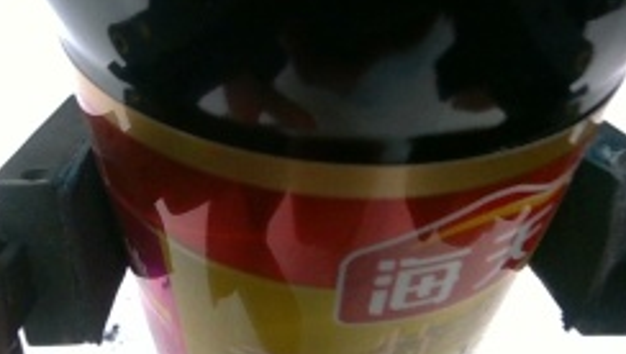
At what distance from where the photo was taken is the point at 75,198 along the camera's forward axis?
7.4 centimetres

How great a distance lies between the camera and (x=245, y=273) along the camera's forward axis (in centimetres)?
6.4

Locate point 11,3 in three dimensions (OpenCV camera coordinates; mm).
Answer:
(-173, -99, 306)

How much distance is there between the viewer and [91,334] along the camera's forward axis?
8.0 centimetres

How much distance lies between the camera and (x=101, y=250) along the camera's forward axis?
82 mm

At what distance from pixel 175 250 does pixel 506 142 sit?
0.128ft

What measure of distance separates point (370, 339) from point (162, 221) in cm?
3.0

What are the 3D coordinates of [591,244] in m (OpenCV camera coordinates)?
(0.040, 0.010, 0.083)

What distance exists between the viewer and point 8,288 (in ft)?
0.224

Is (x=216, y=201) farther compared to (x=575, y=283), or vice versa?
(x=575, y=283)

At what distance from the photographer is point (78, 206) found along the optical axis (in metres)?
0.074

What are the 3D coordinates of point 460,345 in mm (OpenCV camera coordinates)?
(21, 24, 82)

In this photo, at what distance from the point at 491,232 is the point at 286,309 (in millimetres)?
25

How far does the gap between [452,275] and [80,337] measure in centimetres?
5.3

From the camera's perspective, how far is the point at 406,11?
0.167 feet

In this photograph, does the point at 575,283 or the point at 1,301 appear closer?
the point at 1,301

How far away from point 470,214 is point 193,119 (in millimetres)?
31

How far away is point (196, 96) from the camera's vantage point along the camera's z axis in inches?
1.96

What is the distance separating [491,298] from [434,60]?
0.124 feet

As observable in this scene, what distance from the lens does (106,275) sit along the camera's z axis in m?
0.084

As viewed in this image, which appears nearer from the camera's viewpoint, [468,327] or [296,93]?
[296,93]
